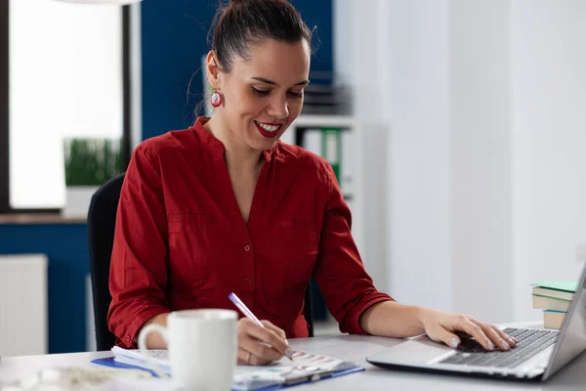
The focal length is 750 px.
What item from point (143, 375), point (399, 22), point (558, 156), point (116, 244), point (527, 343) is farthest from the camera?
point (399, 22)

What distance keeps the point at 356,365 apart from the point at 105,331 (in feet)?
1.86

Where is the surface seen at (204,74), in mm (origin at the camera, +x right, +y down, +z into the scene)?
(-420, -574, 3568)

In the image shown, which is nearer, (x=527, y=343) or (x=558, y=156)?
(x=527, y=343)

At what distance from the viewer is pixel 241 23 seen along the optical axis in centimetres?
146

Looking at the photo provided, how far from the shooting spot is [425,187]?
10.3 ft

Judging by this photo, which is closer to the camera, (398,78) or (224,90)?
(224,90)

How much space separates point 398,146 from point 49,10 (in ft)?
5.97

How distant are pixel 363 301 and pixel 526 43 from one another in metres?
1.81

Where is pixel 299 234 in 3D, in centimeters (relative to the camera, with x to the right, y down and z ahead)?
(1, 8, 150)

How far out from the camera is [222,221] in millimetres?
1431

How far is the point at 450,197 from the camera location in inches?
117

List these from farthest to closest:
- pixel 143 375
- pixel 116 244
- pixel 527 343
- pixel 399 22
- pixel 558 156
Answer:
pixel 399 22
pixel 558 156
pixel 116 244
pixel 527 343
pixel 143 375

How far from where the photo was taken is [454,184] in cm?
298

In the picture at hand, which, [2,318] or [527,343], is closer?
[527,343]

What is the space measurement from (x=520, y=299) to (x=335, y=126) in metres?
1.09

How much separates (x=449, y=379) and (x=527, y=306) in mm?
2081

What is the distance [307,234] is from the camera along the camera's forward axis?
1508mm

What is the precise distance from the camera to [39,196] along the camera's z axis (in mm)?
3676

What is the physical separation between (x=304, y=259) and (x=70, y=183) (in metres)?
2.28

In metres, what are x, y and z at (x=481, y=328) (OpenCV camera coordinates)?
(0.29, 0.20, 1.14)

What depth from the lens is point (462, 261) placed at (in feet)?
9.84

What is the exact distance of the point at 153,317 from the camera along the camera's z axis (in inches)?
48.0
